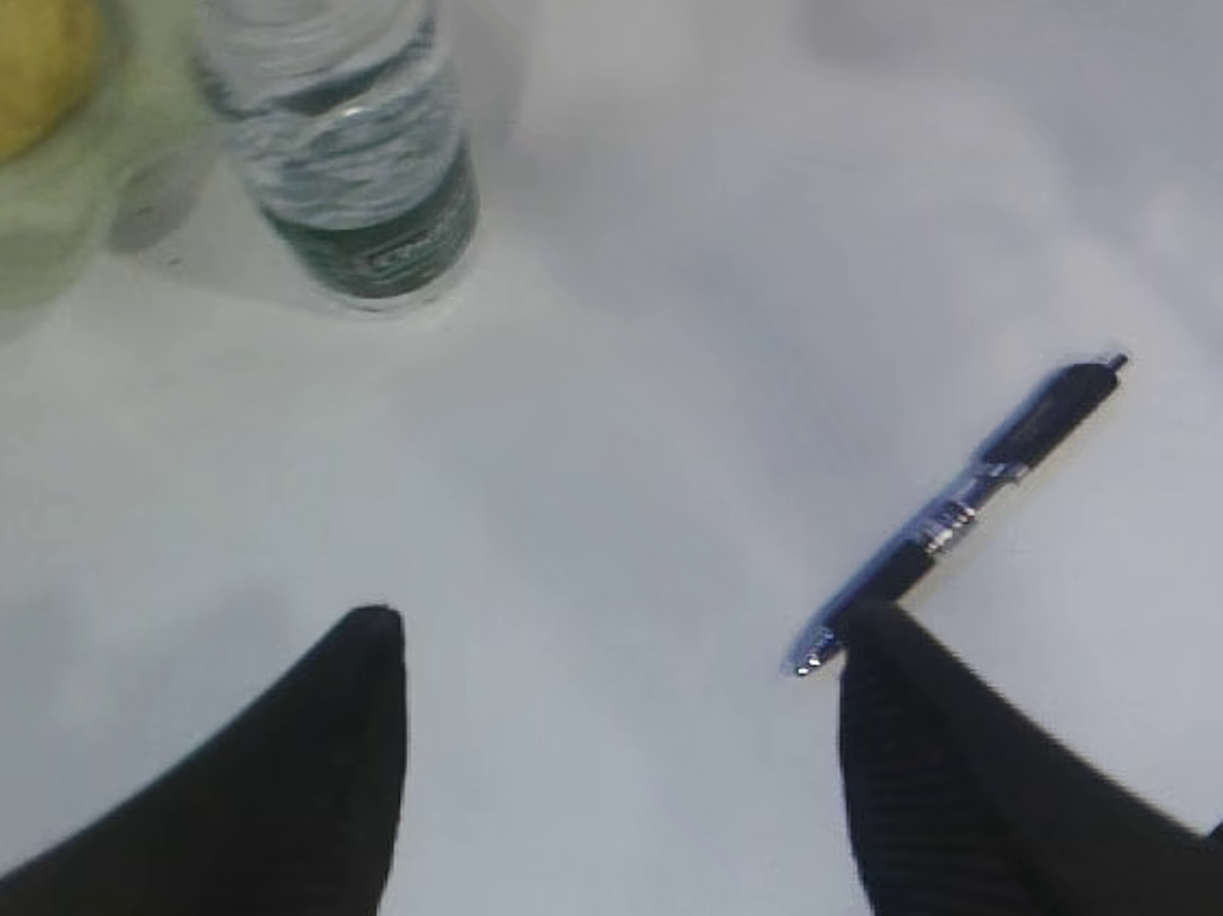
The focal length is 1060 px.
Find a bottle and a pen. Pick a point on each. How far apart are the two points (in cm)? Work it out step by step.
Bottle: at (325, 74), depth ≈ 22.4 cm
Pen: at (1085, 384), depth ≈ 33.9 cm
Gap across the image ≈ 21.9 cm
Depth gap = 33.9 - 22.4 = 11.5 cm
Distance = √(gap across the image² + depth gap²) = √(21.9² + 11.5²) = 24.7 cm
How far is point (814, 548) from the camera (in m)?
0.330
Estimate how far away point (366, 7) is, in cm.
21.9
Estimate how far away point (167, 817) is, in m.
0.077
